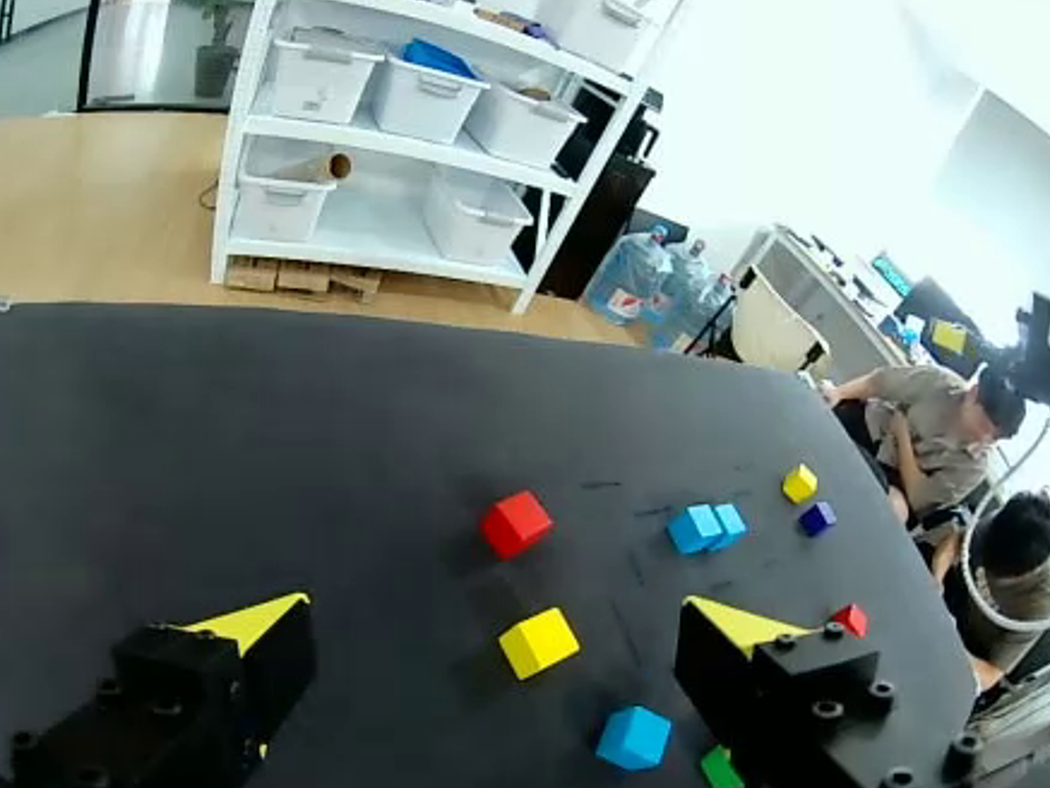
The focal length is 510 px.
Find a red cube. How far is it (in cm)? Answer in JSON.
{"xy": [515, 522], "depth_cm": 31.8}
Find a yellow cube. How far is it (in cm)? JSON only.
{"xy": [537, 642], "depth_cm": 26.6}
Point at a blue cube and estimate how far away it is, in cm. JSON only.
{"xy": [633, 743], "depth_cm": 24.0}
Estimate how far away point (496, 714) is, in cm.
25.5
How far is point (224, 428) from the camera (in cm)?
30.7
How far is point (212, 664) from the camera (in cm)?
6.3
